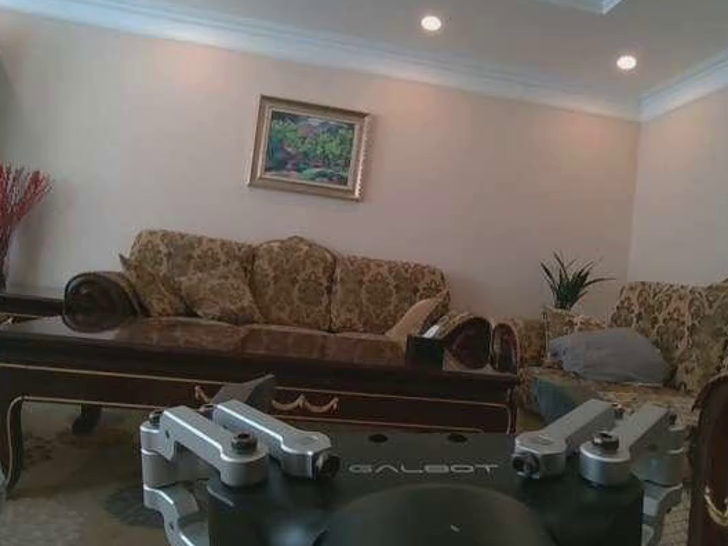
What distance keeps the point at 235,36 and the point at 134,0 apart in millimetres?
681

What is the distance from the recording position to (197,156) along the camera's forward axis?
12.131 ft

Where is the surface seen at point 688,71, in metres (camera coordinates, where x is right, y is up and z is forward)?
(2.275, 1.418, 3.661)

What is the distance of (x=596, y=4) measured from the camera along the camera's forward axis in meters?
3.070

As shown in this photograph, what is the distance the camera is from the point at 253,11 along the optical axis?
362.2 cm

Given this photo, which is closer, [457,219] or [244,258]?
[244,258]

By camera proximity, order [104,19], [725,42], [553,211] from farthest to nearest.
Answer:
[553,211] → [104,19] → [725,42]

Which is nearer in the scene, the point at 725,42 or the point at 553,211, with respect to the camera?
the point at 725,42

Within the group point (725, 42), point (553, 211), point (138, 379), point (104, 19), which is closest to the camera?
point (138, 379)

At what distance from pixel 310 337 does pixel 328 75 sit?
2216 mm

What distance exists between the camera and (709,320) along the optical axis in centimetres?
231.1

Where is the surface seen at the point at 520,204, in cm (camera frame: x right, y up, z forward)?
(118.4, 51.9, 404.4)

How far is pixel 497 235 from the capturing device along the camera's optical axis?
401.3 centimetres

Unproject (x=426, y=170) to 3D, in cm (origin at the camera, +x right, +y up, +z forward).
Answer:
(46.0, 75.6, 394.0)

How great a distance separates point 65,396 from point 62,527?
0.360m

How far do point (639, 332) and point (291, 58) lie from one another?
286.4cm

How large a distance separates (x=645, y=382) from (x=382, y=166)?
7.540 ft

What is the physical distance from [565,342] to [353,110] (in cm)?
226.9

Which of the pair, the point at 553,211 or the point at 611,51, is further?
the point at 553,211

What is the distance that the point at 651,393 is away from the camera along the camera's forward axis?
212.9 cm

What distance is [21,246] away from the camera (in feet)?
11.536

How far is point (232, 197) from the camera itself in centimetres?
373.1

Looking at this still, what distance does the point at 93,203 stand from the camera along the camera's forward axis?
11.785 feet
